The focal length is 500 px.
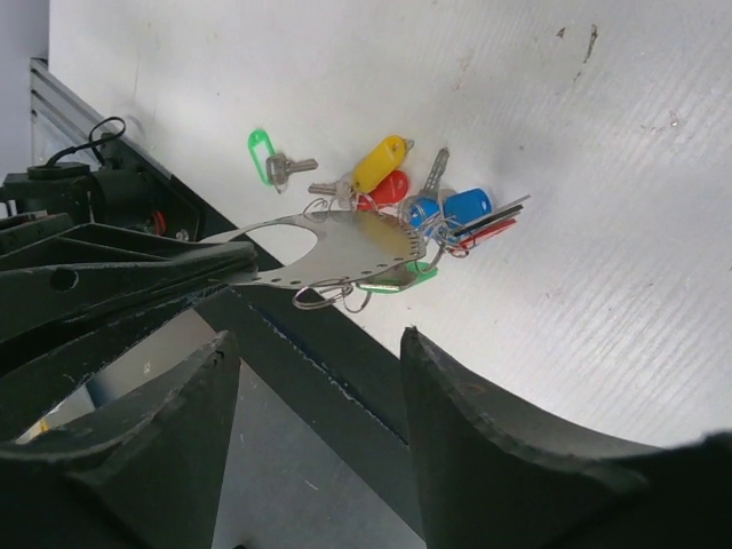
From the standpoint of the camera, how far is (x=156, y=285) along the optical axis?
0.183 m

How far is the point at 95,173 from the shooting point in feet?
1.561

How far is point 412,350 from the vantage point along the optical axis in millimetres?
127

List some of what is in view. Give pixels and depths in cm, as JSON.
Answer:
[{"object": "red tag", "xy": [392, 188], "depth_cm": 34.9}, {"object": "yellow tag", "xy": [378, 162], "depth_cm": 33.7}]

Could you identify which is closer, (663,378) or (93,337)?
(93,337)

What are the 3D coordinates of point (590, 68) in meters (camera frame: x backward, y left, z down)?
(-0.262, -0.114, -0.105)

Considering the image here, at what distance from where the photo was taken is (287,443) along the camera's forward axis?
1.592 ft

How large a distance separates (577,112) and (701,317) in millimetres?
121

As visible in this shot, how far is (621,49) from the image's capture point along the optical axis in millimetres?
253

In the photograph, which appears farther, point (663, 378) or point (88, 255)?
point (663, 378)

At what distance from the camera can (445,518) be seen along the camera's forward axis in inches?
3.66

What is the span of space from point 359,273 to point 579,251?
15.3cm

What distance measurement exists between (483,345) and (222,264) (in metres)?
0.196

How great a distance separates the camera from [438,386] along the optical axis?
0.322ft

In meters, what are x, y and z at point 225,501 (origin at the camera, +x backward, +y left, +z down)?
(-0.584, 0.171, 0.277)

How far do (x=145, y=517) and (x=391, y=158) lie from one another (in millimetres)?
292

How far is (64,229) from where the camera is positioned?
0.682ft

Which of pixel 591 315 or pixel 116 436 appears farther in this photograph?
pixel 591 315
